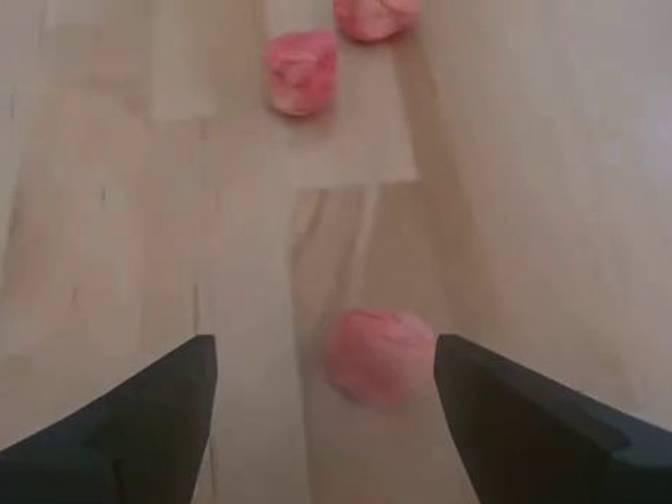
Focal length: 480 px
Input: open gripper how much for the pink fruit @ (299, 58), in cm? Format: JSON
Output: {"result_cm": 2.3}
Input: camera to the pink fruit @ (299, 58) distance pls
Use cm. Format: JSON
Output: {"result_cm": 15.5}
